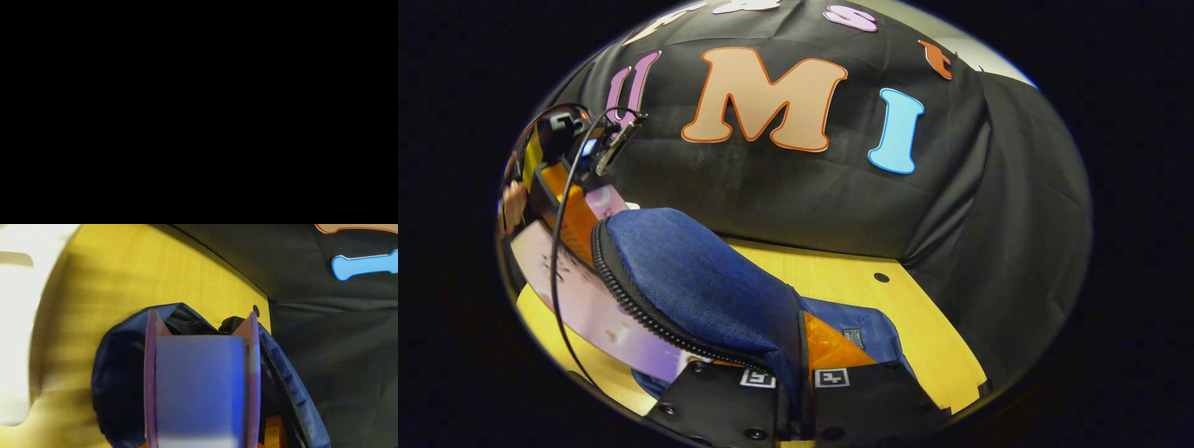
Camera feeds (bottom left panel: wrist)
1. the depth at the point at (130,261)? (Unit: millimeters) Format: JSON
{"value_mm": 299}
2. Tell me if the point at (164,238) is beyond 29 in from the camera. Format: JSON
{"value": false}
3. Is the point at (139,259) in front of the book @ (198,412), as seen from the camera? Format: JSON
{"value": false}
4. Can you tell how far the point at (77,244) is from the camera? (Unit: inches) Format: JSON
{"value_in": 8.6}
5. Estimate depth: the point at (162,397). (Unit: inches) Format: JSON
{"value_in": 2.4}
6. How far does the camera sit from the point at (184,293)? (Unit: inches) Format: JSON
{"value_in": 15.6}
